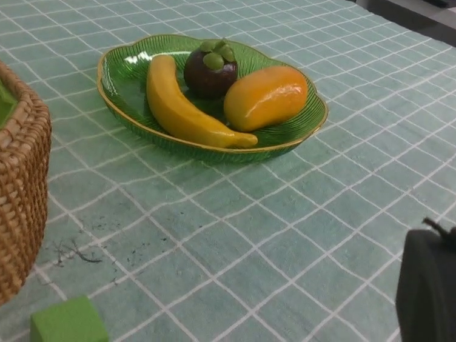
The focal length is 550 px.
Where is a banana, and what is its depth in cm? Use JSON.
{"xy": [195, 127], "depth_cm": 54.3}
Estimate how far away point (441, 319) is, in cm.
8.1
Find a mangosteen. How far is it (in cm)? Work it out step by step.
Location: (211, 63)
Opposite edges: (210, 40), (210, 99)
Span in pixels = 99 - 40 = 59 px
Actual span ≈ 6.7 cm
Depth = focal length × actual span / span in pixels = 550 × 6.7 / 59 = 62.5 cm
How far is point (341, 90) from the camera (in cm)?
78.4
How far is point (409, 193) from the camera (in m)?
0.59
